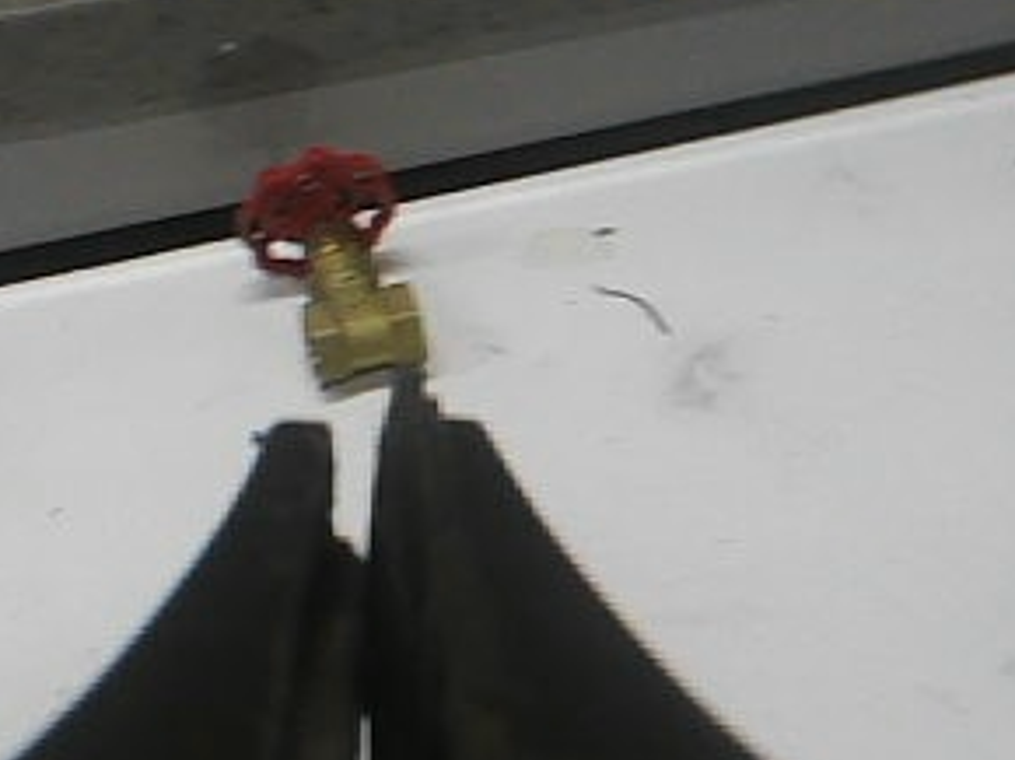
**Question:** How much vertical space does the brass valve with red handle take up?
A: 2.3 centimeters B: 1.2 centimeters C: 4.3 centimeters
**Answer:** C

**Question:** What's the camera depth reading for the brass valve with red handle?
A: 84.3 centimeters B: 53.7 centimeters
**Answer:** B

